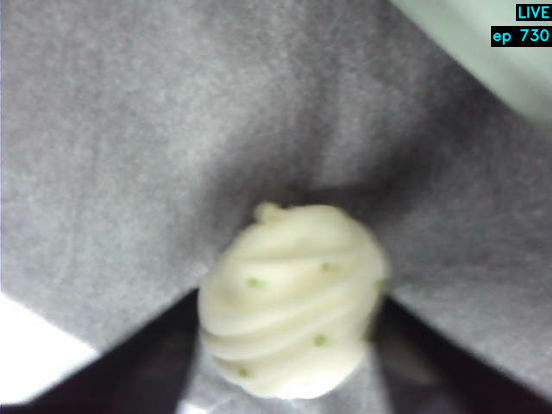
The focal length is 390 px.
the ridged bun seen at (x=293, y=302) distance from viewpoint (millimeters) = 92
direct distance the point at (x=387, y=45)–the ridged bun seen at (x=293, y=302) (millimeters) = 73
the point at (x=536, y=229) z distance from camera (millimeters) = 121
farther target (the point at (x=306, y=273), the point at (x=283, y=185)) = point at (x=283, y=185)
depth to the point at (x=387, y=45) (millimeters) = 106
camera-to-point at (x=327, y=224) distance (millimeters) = 97
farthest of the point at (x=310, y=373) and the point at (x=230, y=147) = point at (x=230, y=147)
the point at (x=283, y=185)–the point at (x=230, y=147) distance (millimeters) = 20
